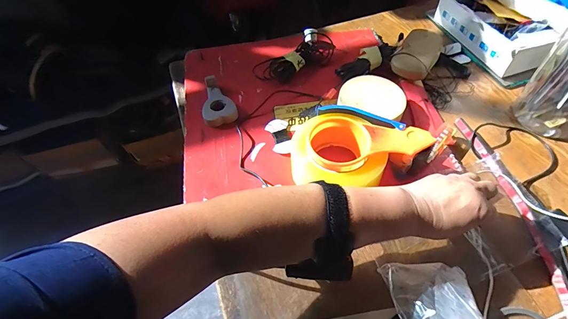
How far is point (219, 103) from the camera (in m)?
0.49
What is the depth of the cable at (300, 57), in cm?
55.9
